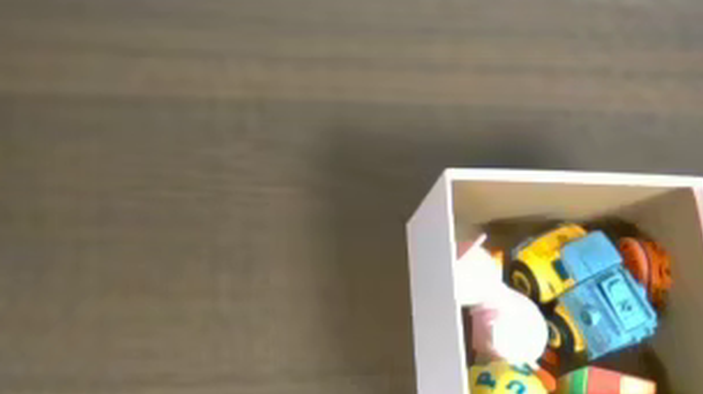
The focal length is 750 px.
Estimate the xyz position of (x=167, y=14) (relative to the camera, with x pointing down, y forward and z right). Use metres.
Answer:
(-0.157, 0.649, -0.161)

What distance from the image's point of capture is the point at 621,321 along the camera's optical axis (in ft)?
1.738

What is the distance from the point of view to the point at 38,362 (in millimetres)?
511

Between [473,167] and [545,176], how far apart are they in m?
0.113

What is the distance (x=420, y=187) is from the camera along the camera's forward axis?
24.53 inches

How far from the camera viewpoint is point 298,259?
57.9cm

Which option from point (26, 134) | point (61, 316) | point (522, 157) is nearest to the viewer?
point (61, 316)

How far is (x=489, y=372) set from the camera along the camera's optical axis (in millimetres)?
513

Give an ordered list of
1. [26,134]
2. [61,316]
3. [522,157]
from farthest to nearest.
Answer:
1. [522,157]
2. [26,134]
3. [61,316]

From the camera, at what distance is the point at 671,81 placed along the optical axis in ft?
2.330

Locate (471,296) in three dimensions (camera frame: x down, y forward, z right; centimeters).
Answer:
(7.1, 53.8, 8.3)

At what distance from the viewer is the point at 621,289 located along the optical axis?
1.759 feet

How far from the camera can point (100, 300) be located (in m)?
0.538

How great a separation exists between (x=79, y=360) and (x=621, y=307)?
384 mm

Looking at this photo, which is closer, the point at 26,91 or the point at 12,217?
the point at 12,217

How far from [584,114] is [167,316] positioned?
398 millimetres

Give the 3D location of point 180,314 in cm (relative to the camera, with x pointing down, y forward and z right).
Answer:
(8.8, 54.5, -12.8)

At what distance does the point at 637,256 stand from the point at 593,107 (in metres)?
0.173

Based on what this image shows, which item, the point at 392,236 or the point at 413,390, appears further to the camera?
the point at 392,236

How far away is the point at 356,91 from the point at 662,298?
11.39 inches

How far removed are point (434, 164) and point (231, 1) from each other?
22.9cm

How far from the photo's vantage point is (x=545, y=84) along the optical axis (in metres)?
0.686

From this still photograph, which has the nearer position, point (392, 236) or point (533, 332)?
point (533, 332)
